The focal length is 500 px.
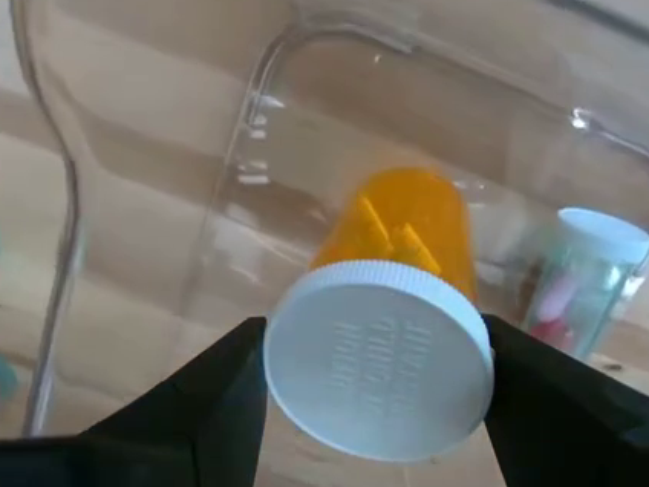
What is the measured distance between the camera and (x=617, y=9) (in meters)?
0.145

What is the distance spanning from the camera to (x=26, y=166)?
0.548 ft

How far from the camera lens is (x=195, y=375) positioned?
76 millimetres

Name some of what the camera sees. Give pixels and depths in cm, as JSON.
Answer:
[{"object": "orange bottle", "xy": [395, 239], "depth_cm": 10.2}]

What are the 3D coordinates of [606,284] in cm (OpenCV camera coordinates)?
(10.0, 1.4, 17.3)

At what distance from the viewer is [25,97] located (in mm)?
159

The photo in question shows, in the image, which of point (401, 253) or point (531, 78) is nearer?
point (401, 253)

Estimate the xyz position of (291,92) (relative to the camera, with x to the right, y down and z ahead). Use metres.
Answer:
(-0.010, -0.047, 0.156)

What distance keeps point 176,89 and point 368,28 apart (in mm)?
62

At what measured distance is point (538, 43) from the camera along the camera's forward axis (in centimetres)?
14.9

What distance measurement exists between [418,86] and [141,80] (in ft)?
0.286

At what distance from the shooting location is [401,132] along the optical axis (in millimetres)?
159

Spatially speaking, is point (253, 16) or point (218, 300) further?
point (218, 300)

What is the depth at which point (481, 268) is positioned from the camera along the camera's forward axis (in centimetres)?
17.6

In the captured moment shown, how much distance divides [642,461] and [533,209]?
4.86 inches

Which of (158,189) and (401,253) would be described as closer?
(401,253)

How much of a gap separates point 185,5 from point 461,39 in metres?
0.083

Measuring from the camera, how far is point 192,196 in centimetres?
16.9
